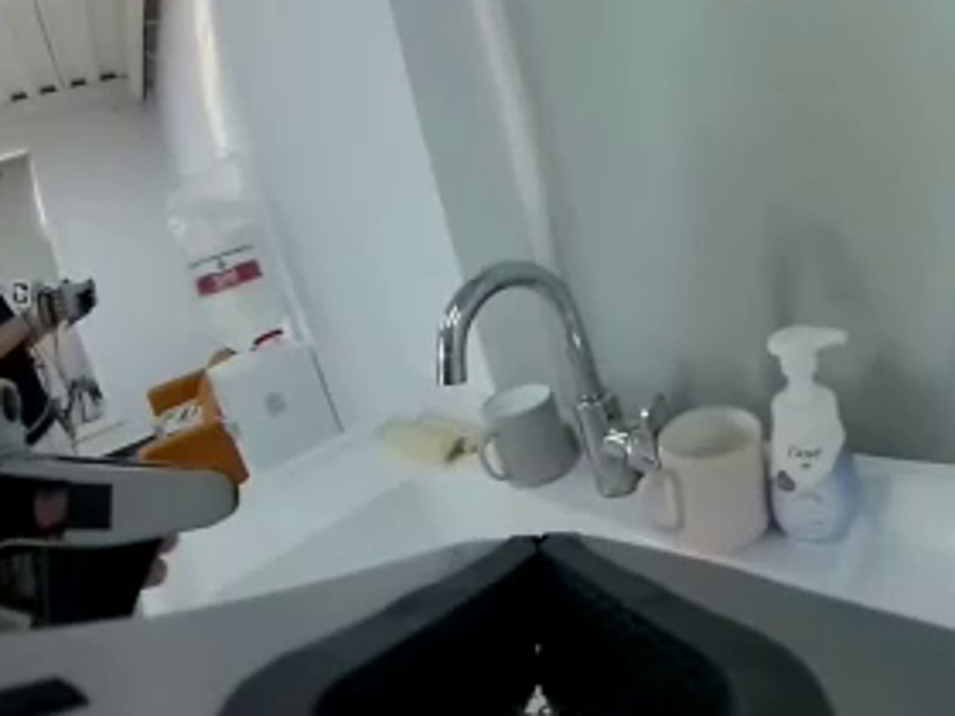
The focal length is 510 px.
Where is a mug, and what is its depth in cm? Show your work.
Pixel: (711, 475)
Edges: (659, 480), (765, 480)
Span in pixels = 765 - 659 = 106 px
Real span: about 8.1 cm
Depth = focal length * real span / span in pixels = 510 * 8.1 / 106 = 39.0 cm
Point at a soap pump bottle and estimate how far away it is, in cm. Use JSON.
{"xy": [813, 438], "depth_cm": 32.9}
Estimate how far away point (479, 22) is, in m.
0.705
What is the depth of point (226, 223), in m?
1.324
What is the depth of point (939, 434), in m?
0.435
